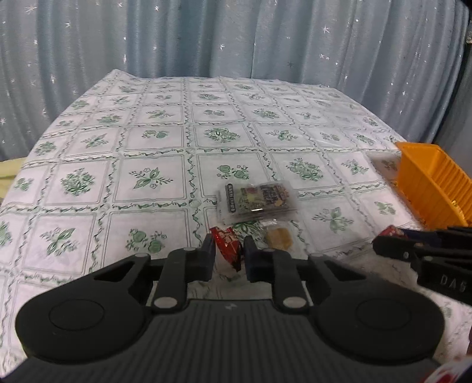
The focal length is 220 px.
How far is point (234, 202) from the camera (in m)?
0.214
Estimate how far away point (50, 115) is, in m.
0.542
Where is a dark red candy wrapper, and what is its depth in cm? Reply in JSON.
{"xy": [227, 241], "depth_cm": 14.1}
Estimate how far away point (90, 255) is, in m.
0.168
